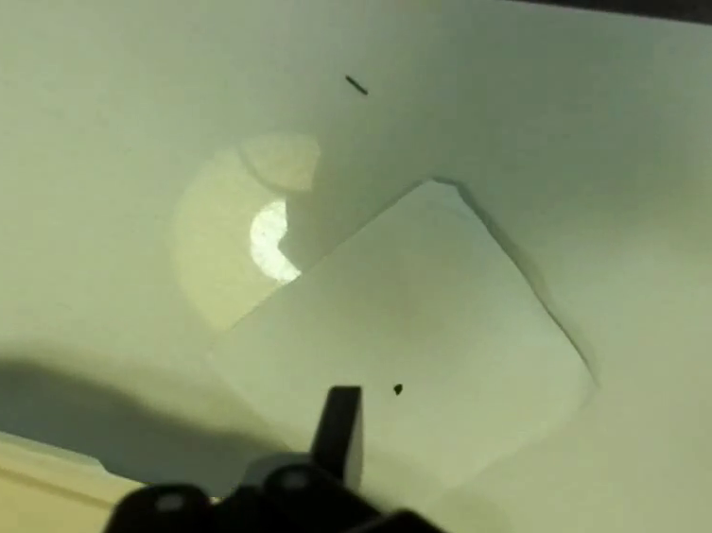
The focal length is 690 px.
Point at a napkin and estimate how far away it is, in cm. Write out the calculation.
Location: (411, 318)
Edge pixels: (325, 260), (480, 470)
Apparent size = √((480 − 325)² + (470 − 260)²) = 261 px
True size ≈ 11.7 cm
Distance = focal length × true size / apparent size = 690 × 11.7 / 261 = 30.9 cm
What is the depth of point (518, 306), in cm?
28.8
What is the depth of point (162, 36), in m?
0.24
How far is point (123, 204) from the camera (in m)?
0.26
